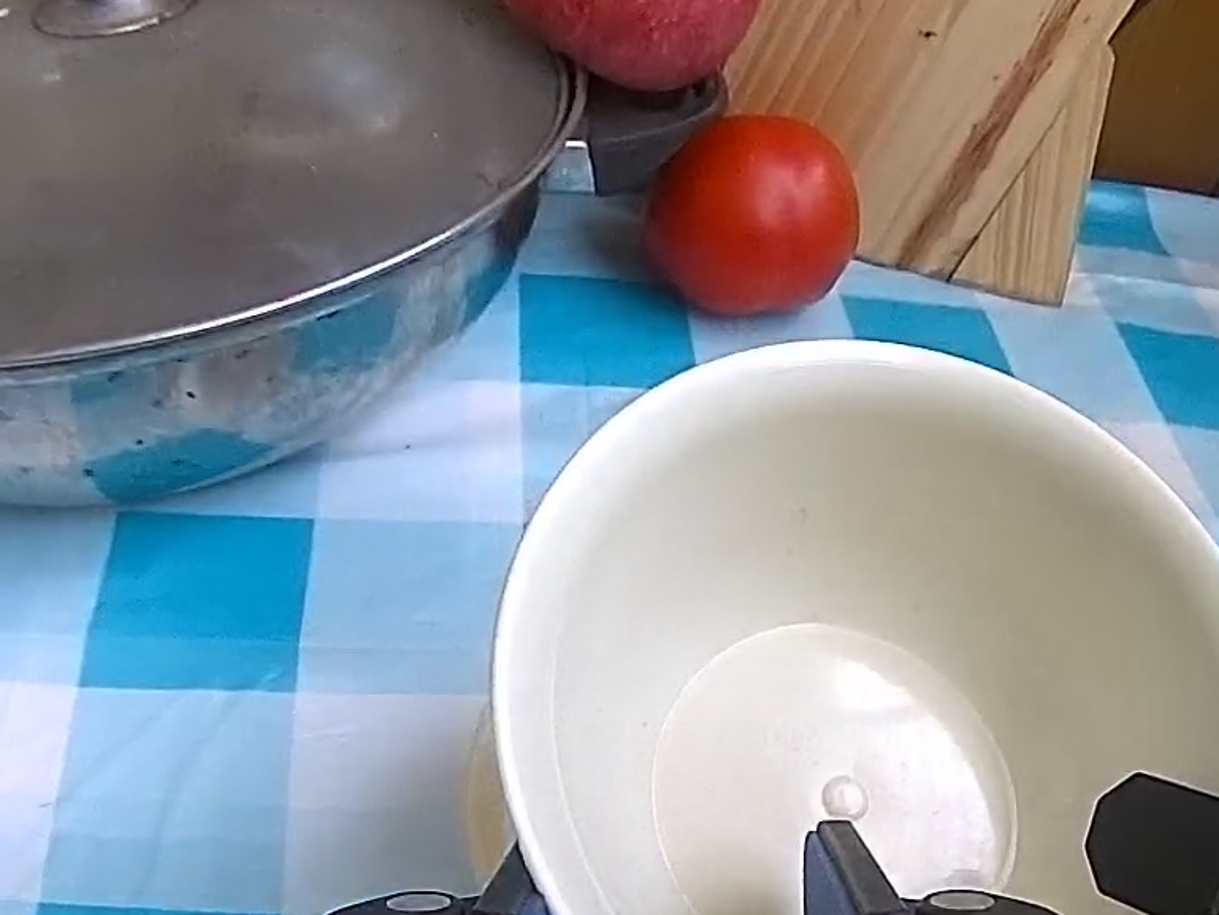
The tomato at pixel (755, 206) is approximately 6.8 cm in width.
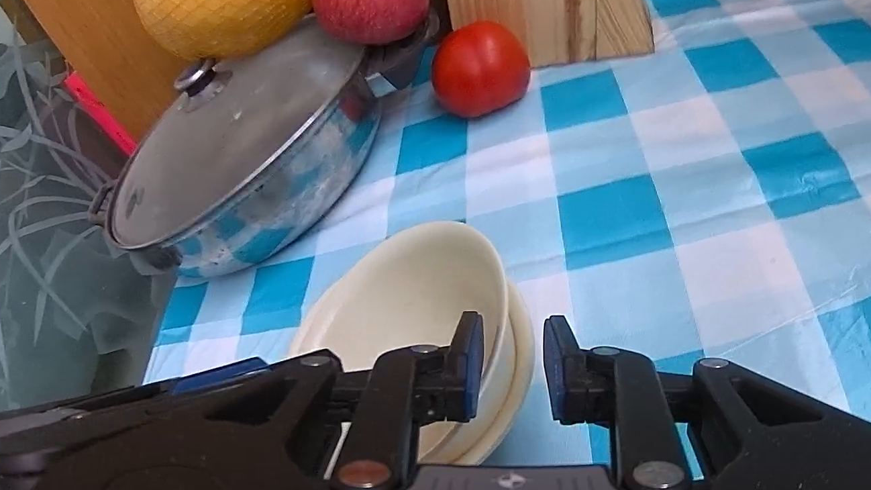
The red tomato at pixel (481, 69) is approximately 6.9 cm in width.
